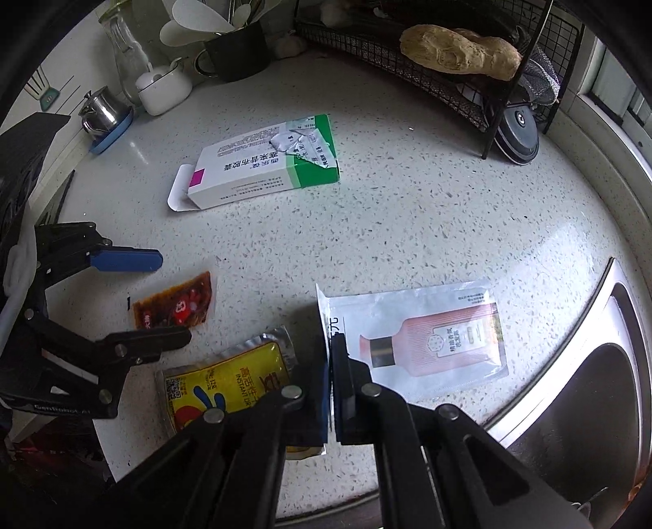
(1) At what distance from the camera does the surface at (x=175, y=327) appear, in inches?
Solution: Roughly 4.6 in from the viewpoint.
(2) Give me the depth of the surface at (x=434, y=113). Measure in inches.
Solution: Its depth is about 6.9 in.
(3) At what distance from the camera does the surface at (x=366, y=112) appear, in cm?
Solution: I'd say 18.1 cm.
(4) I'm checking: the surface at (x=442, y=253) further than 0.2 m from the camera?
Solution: no
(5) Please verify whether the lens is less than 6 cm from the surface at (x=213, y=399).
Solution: no
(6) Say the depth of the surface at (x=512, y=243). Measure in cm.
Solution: 12.6 cm from the camera.
